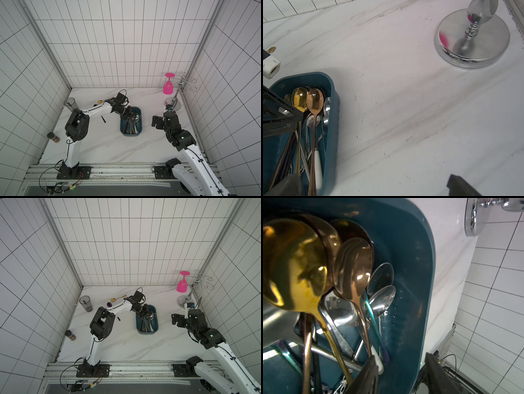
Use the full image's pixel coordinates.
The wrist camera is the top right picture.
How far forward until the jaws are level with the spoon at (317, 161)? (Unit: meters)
Looks like 0.162 meters.

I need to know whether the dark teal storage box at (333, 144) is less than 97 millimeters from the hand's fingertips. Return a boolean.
false

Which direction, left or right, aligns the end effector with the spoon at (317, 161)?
Left, I think.

